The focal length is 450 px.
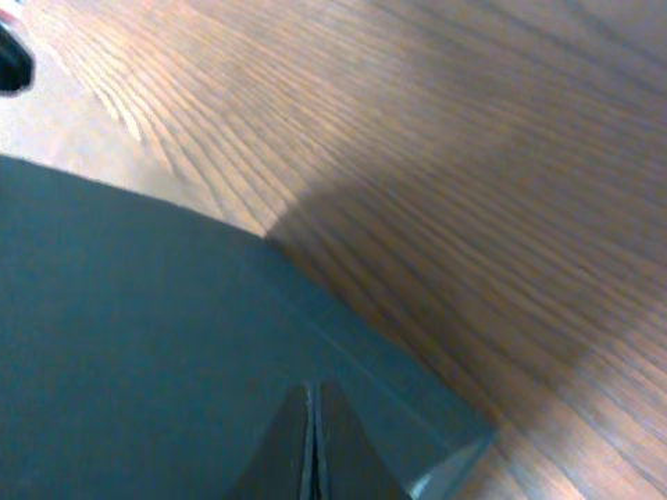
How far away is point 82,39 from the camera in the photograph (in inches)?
22.06

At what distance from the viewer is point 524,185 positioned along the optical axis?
0.249 meters

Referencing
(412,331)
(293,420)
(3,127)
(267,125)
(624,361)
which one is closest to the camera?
(293,420)

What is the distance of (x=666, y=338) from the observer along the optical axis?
20.6 cm

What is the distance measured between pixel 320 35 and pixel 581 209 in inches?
9.02

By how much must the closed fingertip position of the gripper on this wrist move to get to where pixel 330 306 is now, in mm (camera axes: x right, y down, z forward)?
(3, 0, 178)

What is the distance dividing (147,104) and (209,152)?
12.3cm

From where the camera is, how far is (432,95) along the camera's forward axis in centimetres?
28.8

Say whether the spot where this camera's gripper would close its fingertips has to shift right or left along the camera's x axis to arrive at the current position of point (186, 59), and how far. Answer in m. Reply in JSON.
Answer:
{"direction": "left", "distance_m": 0.138}

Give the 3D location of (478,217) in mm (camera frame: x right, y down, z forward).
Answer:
(81, -18, 258)

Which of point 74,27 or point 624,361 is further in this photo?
point 74,27

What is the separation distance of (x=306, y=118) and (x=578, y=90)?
6.98 inches

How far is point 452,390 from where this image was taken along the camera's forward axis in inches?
9.71

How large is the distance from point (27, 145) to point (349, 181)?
52.3 cm

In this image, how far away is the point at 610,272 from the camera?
0.727ft

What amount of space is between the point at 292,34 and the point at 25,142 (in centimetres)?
45.0

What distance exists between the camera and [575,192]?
236mm

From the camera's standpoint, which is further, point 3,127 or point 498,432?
point 3,127

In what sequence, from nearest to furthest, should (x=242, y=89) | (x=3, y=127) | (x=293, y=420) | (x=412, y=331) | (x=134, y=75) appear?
1. (x=293, y=420)
2. (x=412, y=331)
3. (x=242, y=89)
4. (x=134, y=75)
5. (x=3, y=127)

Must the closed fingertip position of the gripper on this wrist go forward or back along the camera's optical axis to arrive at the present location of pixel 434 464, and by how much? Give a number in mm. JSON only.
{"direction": "forward", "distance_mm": 82}

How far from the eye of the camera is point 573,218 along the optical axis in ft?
0.768

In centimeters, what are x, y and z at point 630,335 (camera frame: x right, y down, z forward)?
(13.5, 3.9, 21.3)

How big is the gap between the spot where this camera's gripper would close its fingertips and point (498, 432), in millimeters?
173

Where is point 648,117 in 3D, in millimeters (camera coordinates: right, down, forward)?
(153, -65, 226)

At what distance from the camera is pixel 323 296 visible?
282mm

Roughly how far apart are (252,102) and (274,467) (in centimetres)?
35.1

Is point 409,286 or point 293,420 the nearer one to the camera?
point 293,420
